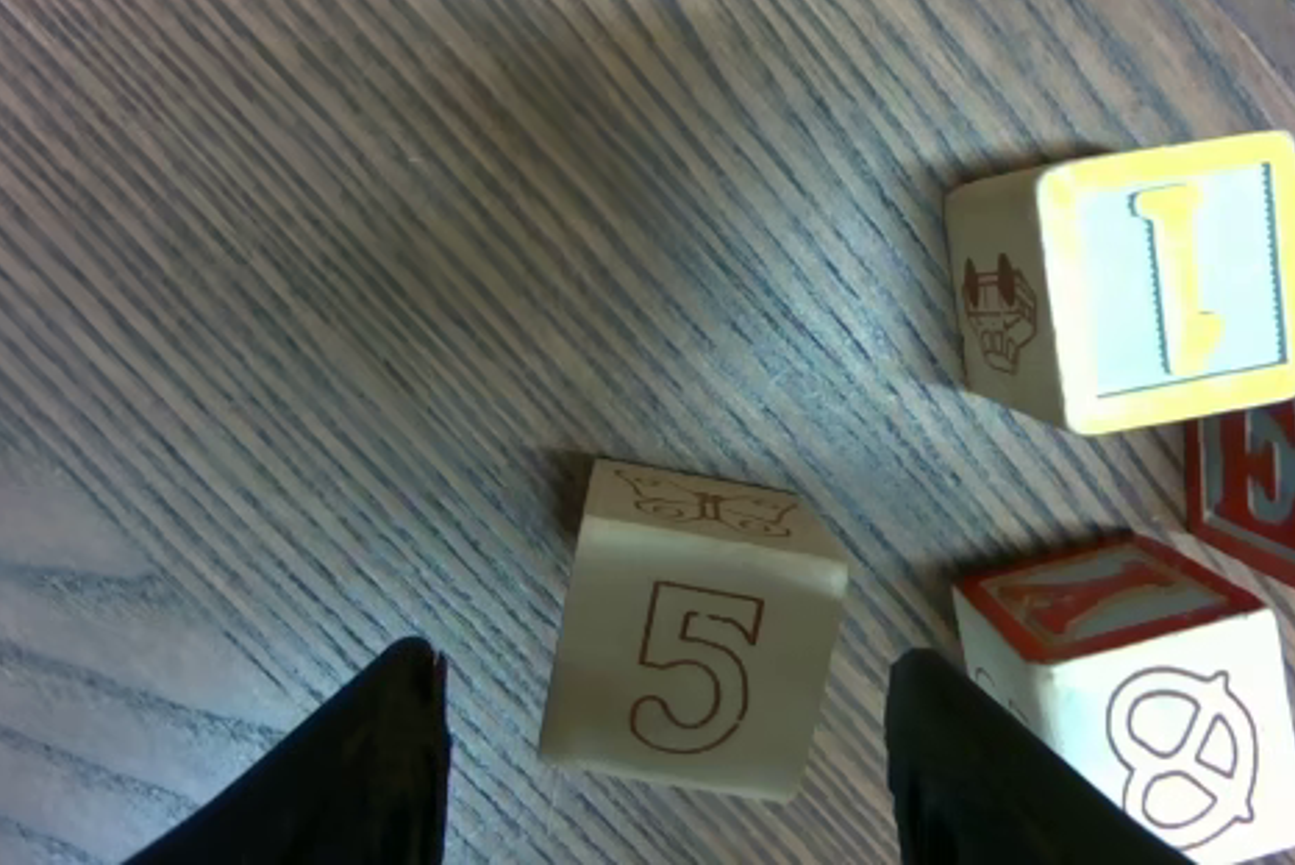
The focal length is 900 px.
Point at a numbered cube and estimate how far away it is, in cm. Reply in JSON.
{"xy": [707, 591], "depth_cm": 9.8}
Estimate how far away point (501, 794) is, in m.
0.131
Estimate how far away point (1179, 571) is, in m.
0.116
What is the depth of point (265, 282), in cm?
12.1
